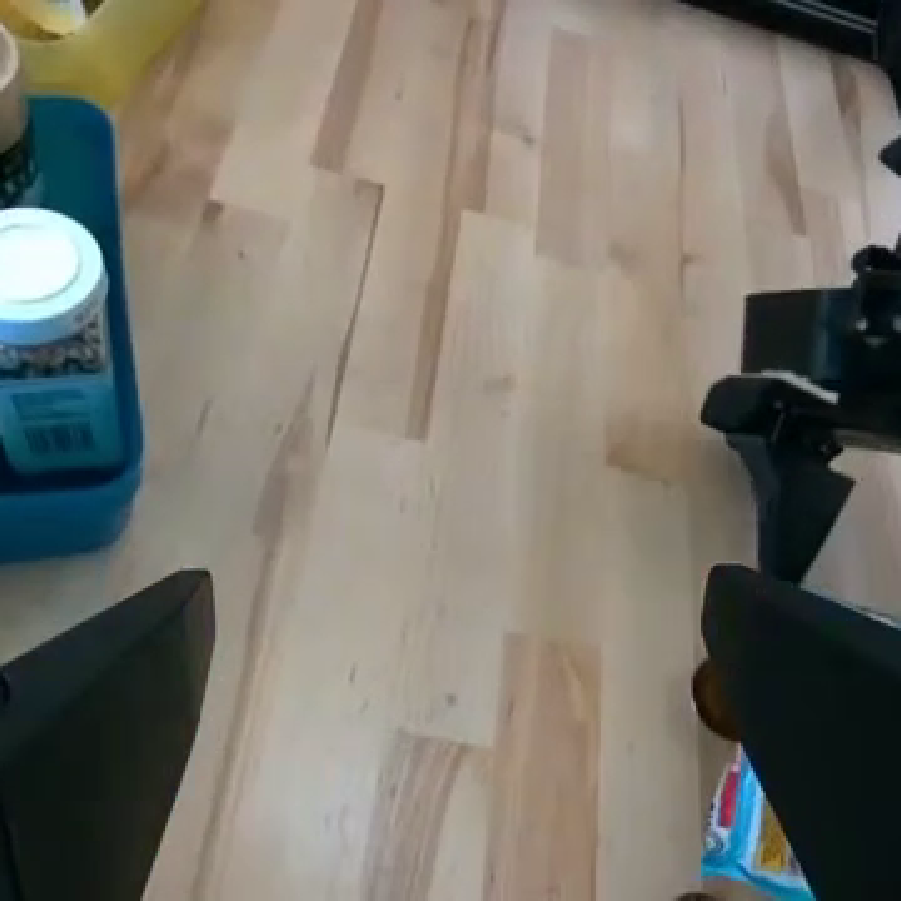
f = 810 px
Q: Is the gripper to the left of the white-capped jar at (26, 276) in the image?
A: No.
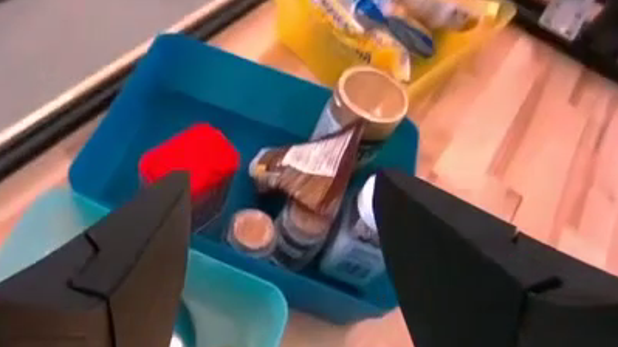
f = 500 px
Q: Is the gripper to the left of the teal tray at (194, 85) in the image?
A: No.
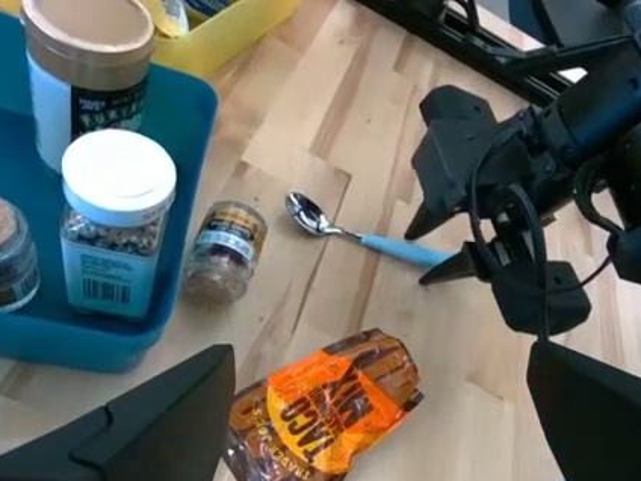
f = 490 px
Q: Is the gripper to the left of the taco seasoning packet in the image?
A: No.
